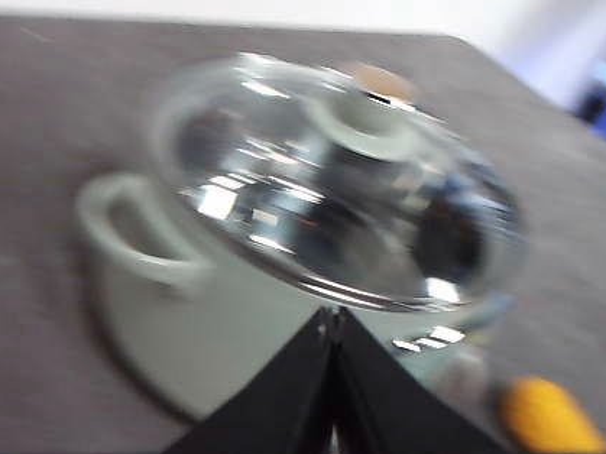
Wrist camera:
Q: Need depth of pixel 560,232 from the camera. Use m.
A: ~0.713 meters.
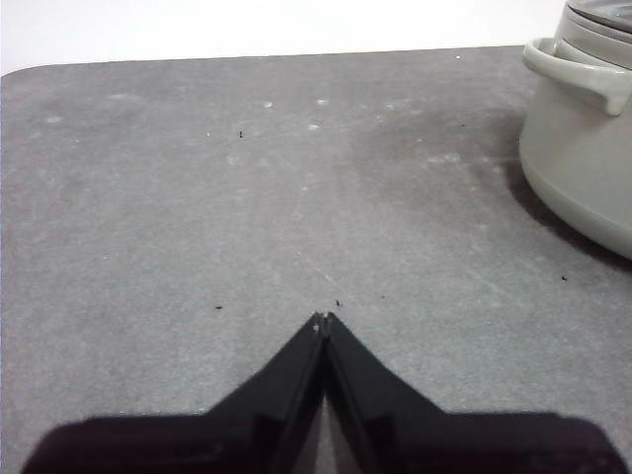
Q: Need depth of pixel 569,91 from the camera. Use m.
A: ~0.278 meters.
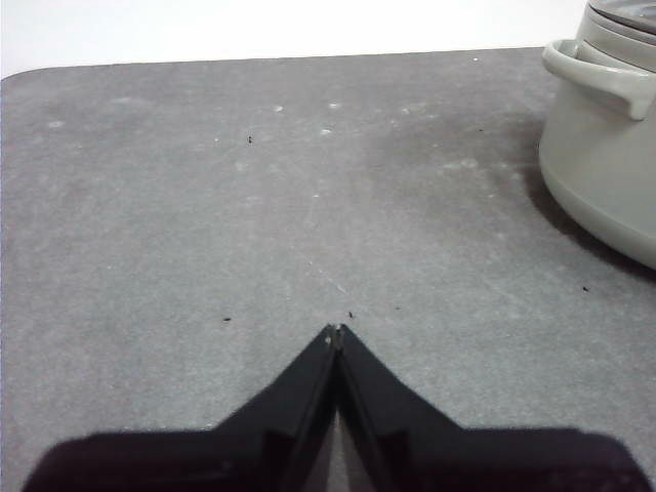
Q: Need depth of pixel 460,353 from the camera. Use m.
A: ~0.251 meters.
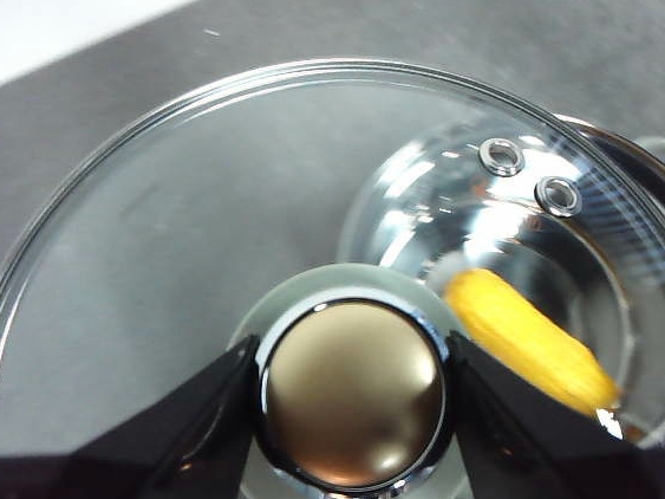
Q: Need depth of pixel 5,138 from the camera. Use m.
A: ~0.523 meters.
